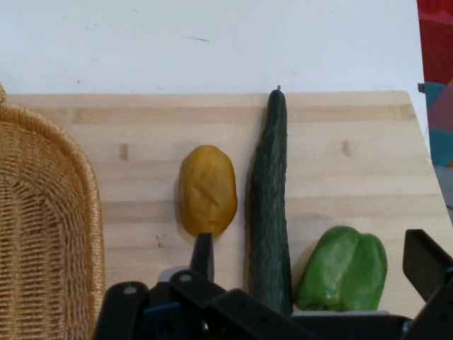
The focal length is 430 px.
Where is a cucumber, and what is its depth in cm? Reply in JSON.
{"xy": [270, 265], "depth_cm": 37.6}
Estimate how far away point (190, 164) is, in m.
0.403
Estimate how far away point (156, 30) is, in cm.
57.5
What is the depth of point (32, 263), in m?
0.397
